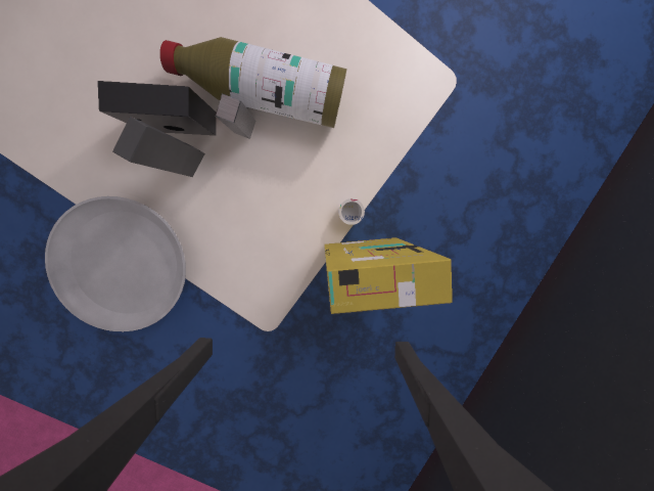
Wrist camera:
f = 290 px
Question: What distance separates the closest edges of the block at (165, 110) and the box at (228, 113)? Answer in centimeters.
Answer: 2

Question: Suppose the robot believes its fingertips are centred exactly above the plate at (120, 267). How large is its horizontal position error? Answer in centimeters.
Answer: 24

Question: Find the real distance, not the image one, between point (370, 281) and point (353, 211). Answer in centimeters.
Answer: 16

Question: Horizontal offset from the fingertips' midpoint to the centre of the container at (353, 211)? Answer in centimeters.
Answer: 7

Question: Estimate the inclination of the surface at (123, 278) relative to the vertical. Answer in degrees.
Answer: 90

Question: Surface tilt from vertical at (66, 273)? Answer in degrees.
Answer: 57

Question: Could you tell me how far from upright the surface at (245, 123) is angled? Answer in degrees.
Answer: 0

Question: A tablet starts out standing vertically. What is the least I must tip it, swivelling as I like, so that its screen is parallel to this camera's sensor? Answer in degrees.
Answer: 83

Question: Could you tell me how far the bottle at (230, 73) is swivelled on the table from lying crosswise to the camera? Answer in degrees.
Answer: 13

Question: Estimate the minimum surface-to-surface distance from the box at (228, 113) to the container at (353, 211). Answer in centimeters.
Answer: 13

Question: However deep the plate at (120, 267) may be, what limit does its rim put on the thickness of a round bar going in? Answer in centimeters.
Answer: 16

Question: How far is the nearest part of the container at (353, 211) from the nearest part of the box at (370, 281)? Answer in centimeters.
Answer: 2

